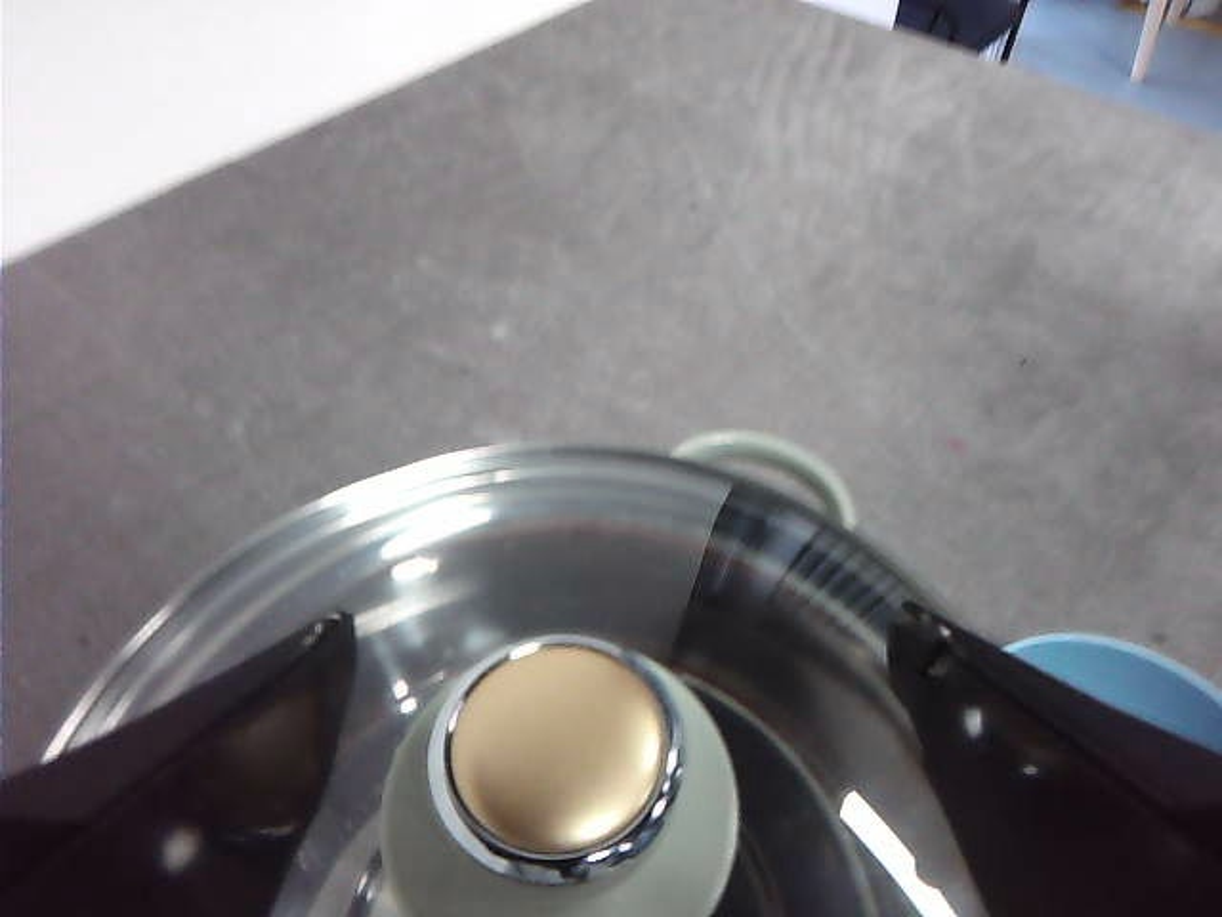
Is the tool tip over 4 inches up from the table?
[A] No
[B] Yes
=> B
